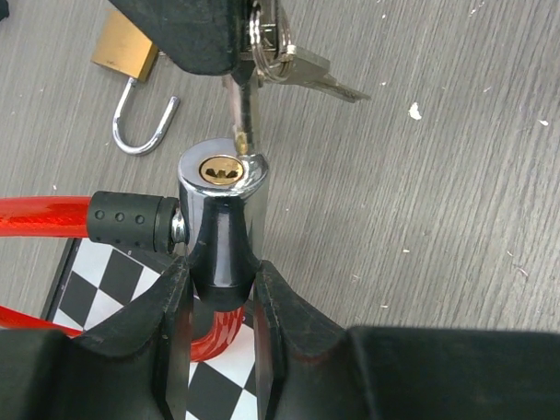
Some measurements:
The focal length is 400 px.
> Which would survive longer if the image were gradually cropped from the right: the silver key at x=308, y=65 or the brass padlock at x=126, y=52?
the brass padlock
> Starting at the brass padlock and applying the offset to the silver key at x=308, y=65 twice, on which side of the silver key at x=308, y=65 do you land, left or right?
right
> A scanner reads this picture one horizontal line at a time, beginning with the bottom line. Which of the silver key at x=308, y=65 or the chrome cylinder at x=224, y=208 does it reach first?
the chrome cylinder
